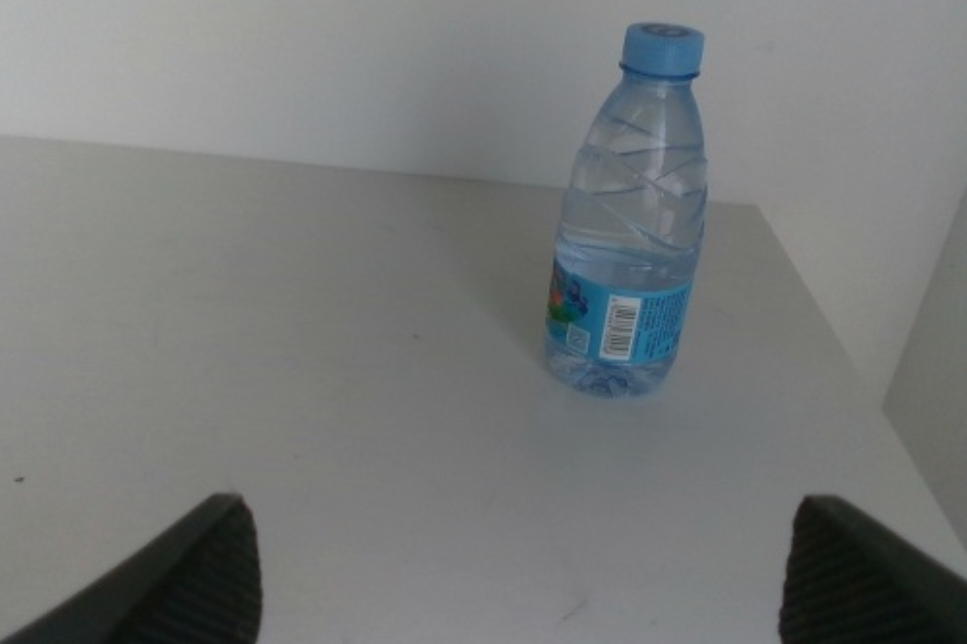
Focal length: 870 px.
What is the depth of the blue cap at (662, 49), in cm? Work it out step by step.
Actual size ≈ 3.1 cm
Opposite edges: (623, 45), (700, 54)
Apparent size = sqrt((700 - 623)^2 + (54 - 45)^2) = 78 px
Depth = focal length * actual size / apparent size = 870 * 3.1 / 78 = 34.6 cm
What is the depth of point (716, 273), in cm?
54.8
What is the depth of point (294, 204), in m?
0.578
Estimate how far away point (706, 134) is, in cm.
62.0
